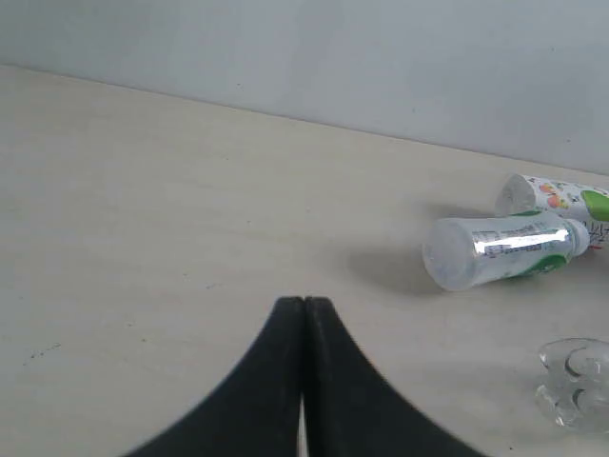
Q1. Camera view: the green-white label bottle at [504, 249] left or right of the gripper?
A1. Right.

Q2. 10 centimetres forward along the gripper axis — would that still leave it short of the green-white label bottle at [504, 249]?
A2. Yes.

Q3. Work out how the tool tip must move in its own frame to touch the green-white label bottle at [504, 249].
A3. Right 17.1 centimetres, down 10.3 centimetres, forward 26.4 centimetres.

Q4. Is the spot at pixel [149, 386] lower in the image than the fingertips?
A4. Yes.

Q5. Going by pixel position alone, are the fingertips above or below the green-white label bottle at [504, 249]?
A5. Below.

